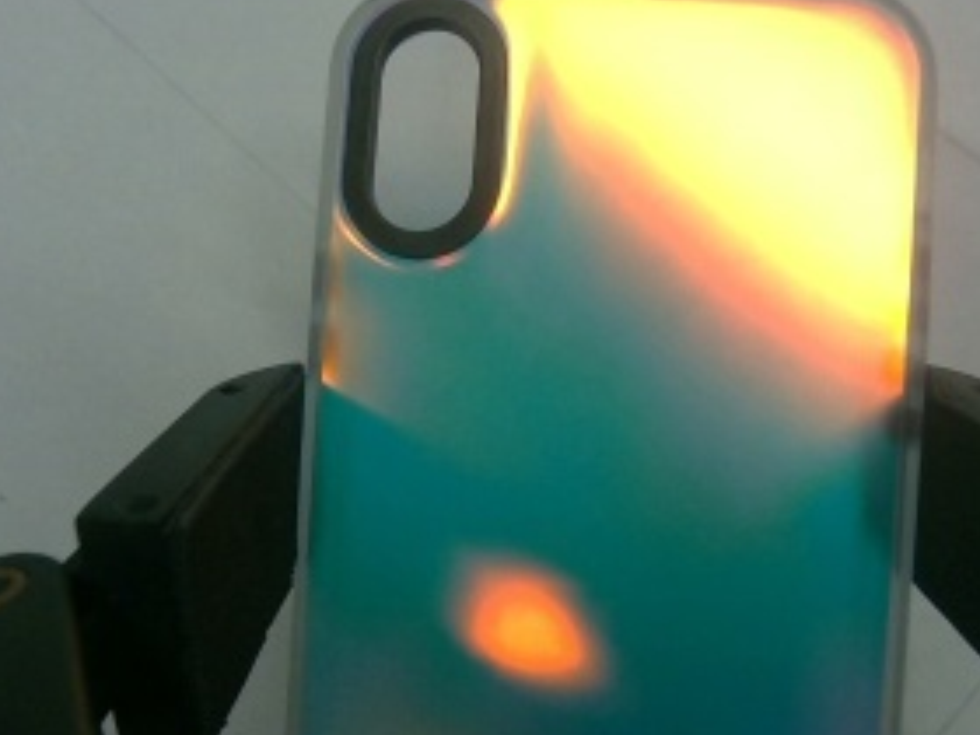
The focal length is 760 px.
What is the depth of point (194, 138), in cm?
15.9
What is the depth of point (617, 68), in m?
0.081
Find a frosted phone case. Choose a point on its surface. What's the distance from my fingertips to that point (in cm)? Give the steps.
Where the fingertips would meet: at (583, 414), depth ≈ 11.2 cm
Frosted phone case: at (614, 362), depth ≈ 8.1 cm
Forward = object depth − fingertip depth = 8.1 − 11.2 = -3.1 cm
Right of the fingertips ≈ 0.1 cm
Down from the fingertips ≈ -0.7 cm
Distance = √(forward² + right² + down²) = √((-3.1)² + 0.1² + (-0.7)²) = 3.2 cm
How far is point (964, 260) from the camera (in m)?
0.139
